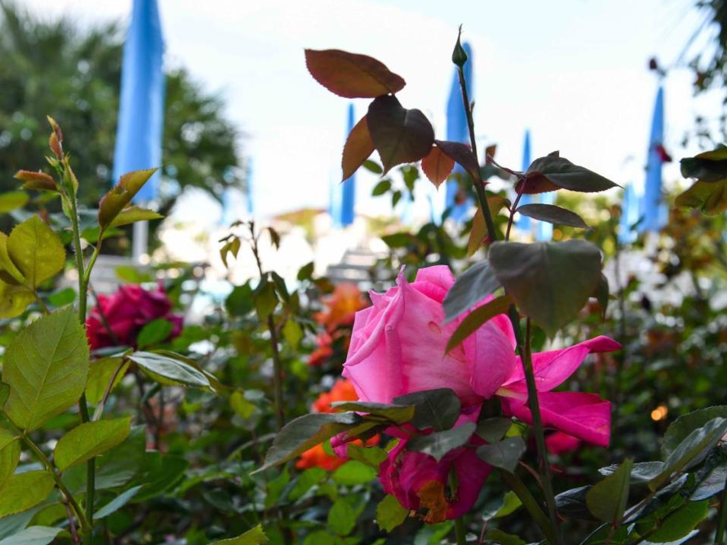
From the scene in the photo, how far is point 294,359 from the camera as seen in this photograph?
1294 millimetres

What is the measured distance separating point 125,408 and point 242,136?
534 inches

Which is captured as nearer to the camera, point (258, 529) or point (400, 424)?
point (400, 424)

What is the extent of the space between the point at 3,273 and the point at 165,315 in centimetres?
47

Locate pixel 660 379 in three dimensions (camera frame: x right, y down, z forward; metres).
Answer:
(0.61, 0.22, 1.63)

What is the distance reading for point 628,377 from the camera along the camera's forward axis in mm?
1463

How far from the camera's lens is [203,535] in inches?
26.8

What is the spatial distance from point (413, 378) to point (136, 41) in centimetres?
376

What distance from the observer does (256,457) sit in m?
0.89

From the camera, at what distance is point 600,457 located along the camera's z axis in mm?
1220

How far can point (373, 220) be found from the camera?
6103 millimetres

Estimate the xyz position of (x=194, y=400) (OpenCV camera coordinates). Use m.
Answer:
(-0.14, 0.11, 0.68)

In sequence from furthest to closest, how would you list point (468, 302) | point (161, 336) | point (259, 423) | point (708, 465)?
1. point (259, 423)
2. point (161, 336)
3. point (708, 465)
4. point (468, 302)

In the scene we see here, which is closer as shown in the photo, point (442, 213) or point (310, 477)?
point (310, 477)

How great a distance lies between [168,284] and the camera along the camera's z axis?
1287 mm

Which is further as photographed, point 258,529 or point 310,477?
point 310,477

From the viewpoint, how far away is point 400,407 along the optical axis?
0.27 m

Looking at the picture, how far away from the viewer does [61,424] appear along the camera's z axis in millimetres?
785

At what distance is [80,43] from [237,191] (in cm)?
370

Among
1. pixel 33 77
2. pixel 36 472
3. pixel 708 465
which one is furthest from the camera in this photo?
pixel 33 77

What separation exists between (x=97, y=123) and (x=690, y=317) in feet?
37.3

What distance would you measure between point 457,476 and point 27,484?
23 cm

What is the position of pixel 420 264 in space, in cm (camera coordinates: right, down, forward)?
(8, -1, 113)
